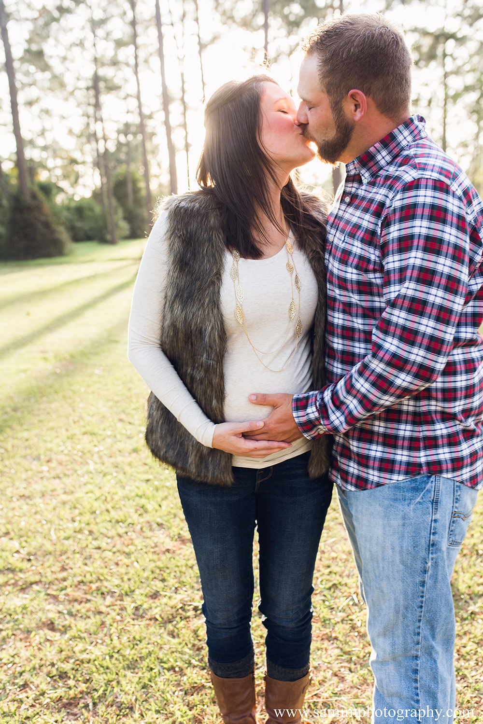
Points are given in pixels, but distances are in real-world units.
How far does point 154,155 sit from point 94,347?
34.8 m

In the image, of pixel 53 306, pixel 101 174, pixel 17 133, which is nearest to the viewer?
pixel 53 306

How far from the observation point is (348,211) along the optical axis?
4.93ft

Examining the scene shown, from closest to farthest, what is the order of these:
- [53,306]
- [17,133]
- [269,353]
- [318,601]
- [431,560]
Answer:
[431,560] < [269,353] < [318,601] < [53,306] < [17,133]

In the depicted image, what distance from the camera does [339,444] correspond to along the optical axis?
1.63 m

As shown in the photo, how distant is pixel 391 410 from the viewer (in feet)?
4.71

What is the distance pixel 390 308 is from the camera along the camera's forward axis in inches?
50.4

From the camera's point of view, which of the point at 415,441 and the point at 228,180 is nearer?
the point at 415,441

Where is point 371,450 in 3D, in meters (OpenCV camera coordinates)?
(0.39, 0.27, 1.47)

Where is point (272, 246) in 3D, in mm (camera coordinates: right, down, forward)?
(109, -408, 1727)

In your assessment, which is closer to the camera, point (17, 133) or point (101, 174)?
point (17, 133)

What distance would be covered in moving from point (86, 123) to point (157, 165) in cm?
852

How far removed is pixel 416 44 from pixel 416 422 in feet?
73.6

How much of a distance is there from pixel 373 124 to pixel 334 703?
7.30 ft

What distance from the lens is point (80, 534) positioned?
3.22 meters

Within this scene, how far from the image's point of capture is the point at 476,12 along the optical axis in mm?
18453

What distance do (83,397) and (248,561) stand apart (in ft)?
13.8

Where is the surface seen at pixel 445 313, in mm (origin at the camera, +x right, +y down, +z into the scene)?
(521, -123, 1247)

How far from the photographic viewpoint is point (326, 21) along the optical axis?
4.78ft

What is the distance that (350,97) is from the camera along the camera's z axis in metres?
1.42

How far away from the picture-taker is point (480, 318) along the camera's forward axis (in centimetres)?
138

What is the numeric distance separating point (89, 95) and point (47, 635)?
3291cm

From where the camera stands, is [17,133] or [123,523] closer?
[123,523]
